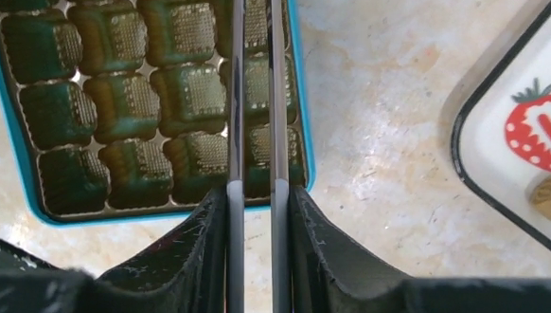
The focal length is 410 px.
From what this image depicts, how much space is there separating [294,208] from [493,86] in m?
0.217

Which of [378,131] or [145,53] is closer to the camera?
[145,53]

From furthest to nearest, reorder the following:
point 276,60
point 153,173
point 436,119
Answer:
1. point 436,119
2. point 153,173
3. point 276,60

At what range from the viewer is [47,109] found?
25.7 cm

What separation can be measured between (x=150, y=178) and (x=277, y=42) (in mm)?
160

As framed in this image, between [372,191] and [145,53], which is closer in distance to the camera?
[145,53]

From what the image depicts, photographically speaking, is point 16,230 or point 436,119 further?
point 16,230

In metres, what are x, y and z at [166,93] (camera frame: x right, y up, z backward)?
(-0.068, 0.039, -0.253)

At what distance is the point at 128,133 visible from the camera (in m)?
0.258

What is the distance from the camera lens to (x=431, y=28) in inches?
10.60

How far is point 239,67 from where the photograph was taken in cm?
14.1

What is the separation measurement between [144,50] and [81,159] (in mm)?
83

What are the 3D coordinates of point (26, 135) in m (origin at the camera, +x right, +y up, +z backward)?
(-0.156, 0.013, -0.253)

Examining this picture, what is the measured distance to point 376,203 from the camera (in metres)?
0.304

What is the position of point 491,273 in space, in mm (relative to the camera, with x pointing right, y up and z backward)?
(163, -88, -313)

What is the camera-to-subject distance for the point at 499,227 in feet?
0.993

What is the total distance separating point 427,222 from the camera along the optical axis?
1.002ft

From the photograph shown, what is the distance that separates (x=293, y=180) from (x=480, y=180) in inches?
5.58

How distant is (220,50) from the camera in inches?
10.00

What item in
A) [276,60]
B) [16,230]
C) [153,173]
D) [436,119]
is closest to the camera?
[276,60]

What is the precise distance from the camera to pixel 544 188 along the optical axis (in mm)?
283

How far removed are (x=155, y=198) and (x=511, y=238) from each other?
256mm

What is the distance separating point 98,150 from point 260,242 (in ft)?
0.445
